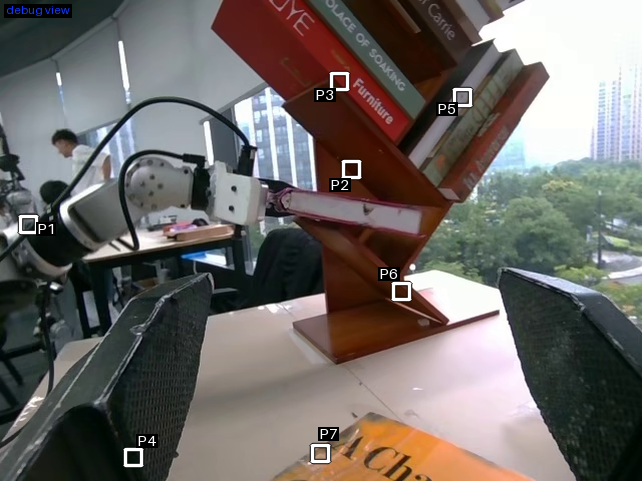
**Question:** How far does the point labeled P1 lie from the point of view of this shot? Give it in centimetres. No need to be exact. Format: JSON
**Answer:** {"result_cm": 41}

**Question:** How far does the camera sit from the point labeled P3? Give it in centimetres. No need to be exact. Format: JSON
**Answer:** {"result_cm": 38}

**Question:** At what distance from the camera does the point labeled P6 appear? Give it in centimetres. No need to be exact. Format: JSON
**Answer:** {"result_cm": 52}

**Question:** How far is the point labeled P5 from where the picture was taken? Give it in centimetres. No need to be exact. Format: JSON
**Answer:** {"result_cm": 45}

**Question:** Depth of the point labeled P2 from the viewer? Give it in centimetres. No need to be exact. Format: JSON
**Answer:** {"result_cm": 53}

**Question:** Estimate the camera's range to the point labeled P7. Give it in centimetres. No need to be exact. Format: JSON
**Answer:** {"result_cm": 29}

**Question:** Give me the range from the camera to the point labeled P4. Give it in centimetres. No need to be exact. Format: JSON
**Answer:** {"result_cm": 6}

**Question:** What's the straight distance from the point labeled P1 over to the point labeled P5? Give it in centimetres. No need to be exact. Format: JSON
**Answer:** {"result_cm": 49}

